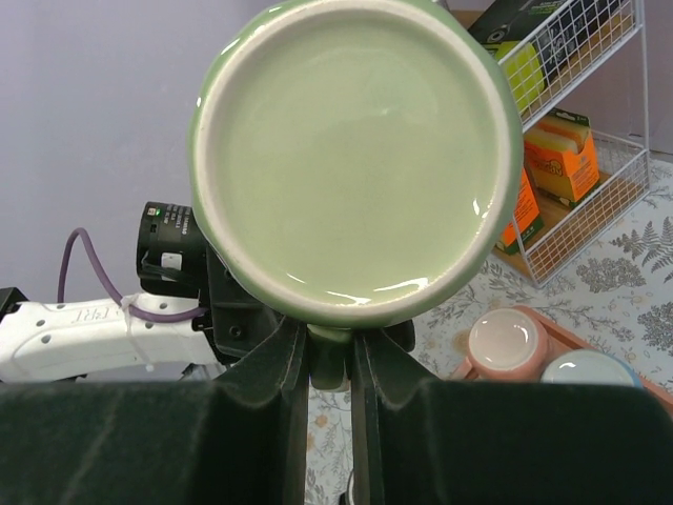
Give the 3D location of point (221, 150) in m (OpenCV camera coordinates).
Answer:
(-0.027, -0.025, 0.097)

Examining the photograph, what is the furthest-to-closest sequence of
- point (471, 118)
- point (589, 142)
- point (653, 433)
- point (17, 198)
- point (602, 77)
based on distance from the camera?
point (17, 198)
point (602, 77)
point (589, 142)
point (471, 118)
point (653, 433)

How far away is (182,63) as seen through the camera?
0.640 m

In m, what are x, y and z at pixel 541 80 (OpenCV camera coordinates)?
(0.190, -0.165, 0.382)

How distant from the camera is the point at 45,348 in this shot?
33.3 centimetres

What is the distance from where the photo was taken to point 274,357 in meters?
0.092

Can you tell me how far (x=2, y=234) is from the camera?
624 mm

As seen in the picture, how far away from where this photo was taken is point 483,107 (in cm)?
9.2

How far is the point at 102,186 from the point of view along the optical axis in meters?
0.662

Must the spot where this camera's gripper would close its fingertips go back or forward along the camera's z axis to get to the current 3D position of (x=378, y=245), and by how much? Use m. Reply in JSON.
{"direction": "back", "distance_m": 0.049}

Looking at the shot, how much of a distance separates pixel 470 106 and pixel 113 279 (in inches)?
30.44

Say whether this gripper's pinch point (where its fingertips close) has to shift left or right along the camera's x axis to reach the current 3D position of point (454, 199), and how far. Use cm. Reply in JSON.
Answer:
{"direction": "right", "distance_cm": 2.9}

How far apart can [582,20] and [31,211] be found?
75.5 centimetres

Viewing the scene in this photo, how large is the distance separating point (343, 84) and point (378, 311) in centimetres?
5.4

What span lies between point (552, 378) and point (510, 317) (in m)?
0.078

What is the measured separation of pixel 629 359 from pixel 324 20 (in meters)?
0.515

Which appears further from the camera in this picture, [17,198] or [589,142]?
[17,198]

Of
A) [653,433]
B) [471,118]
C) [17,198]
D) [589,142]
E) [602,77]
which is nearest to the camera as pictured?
[653,433]

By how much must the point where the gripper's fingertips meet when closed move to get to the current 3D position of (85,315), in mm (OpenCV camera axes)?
(-211, 30, 197)

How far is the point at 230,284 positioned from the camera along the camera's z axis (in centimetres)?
21.9

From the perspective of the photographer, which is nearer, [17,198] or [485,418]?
[485,418]

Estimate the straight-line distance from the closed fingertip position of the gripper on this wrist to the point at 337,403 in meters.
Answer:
0.527

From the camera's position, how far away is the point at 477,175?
9.5cm

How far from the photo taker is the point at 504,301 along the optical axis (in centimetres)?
57.5

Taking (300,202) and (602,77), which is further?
(602,77)

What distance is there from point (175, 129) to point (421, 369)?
695 mm

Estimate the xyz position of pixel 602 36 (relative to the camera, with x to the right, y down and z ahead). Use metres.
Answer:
(0.252, -0.210, 0.389)
